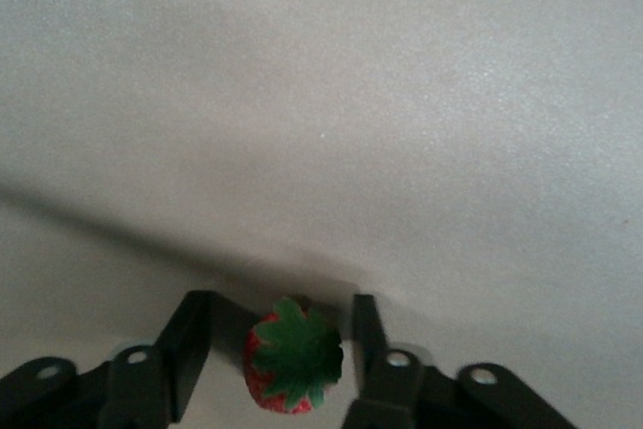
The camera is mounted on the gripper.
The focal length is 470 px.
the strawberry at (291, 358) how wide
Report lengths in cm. About 3.1 centimetres
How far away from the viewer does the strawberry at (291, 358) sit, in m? About 0.136 metres
